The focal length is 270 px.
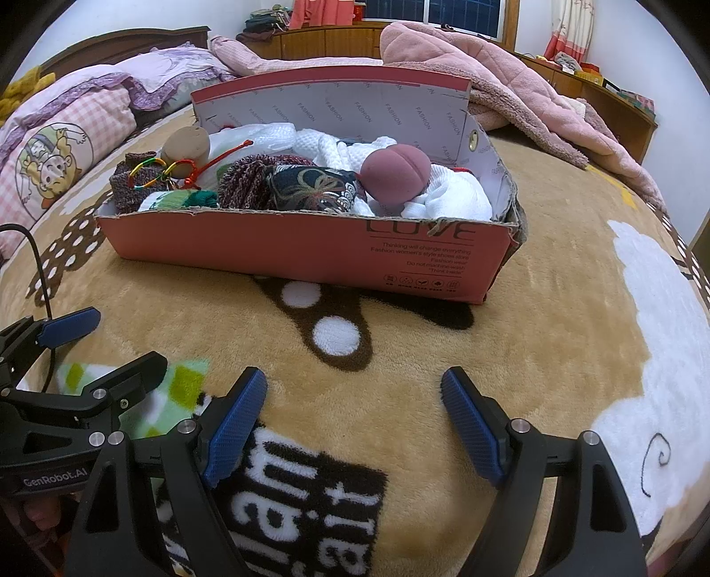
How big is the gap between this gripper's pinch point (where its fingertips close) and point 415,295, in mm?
49

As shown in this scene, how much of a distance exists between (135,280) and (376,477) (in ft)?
0.642

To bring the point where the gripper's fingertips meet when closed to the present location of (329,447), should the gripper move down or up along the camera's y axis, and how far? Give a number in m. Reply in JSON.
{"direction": "down", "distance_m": 0.022}

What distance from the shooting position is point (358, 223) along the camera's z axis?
0.104 meters

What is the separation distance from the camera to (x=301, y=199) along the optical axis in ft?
0.365

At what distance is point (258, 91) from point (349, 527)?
0.319 meters

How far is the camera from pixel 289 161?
149mm

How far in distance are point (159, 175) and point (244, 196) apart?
0.329ft

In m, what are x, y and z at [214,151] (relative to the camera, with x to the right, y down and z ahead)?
(-0.110, -0.115, 0.170)

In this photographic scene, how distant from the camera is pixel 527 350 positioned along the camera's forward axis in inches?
4.53

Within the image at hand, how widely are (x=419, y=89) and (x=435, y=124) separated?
3.6 cm

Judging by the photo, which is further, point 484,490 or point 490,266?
point 490,266

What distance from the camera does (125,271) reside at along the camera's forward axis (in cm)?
15.6

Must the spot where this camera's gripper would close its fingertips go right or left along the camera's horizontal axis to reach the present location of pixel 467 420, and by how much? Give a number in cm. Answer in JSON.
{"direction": "right", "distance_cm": 3.8}

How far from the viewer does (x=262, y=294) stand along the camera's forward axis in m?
0.141

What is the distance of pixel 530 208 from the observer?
0.190m

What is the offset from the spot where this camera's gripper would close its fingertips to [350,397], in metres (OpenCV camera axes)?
(-0.003, 0.004, -0.021)

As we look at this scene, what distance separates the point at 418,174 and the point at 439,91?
105 mm

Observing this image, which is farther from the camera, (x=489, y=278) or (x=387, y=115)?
(x=387, y=115)

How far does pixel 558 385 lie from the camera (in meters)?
0.102

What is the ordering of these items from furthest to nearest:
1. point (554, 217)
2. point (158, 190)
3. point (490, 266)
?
point (554, 217), point (158, 190), point (490, 266)

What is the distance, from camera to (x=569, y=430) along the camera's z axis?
0.289ft

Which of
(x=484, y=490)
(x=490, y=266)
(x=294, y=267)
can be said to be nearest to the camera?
(x=484, y=490)

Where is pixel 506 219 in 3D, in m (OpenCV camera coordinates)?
(0.066, -0.034, 0.102)

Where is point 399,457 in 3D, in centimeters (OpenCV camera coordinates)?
(1.7, 6.2, 9.2)

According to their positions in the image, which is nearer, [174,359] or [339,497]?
[339,497]

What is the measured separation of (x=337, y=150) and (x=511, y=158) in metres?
0.233
